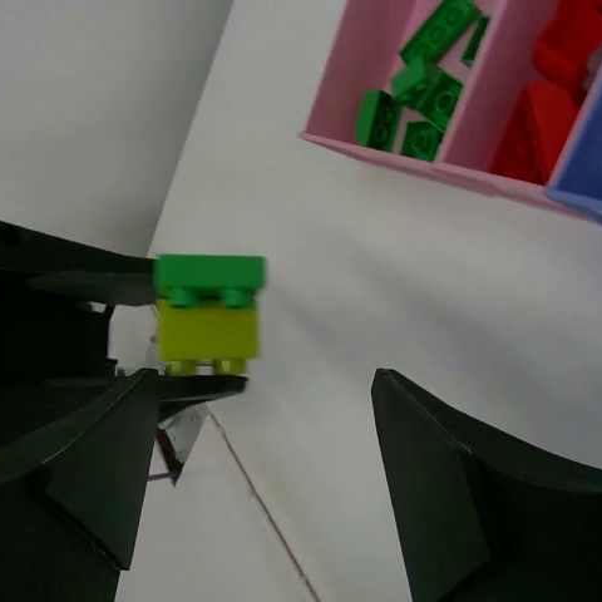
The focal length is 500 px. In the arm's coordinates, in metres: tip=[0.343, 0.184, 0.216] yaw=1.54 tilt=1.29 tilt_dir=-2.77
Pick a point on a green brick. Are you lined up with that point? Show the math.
Green brick: at (439, 31)
Going straight down, the gripper lands at: (585, 397)
Offset right in the picture ≈ -0.057 m
Offset up in the picture ≈ 0.284 m
Picture right, in the arm's axes = (cos(yaw), sin(yaw)) = (cos(1.54), sin(1.54)) = (0.031, 1.000)
Picture up, in the arm's axes = (-sin(yaw), cos(yaw)) = (-1.000, 0.031)
Move = offset right × picture right + offset up × picture up = -0.057 × (0.031, 1.000) + 0.284 × (-1.000, 0.031) = (-0.286, -0.048) m
New position = tip + move = (0.343, 0.184) + (-0.286, -0.048) = (0.057, 0.136) m
Distance to move = √((-0.286)² + (-0.048)²) = 0.290 m
Lined up (within 0.02 m)? 0.290 ≥ 0.02, so no
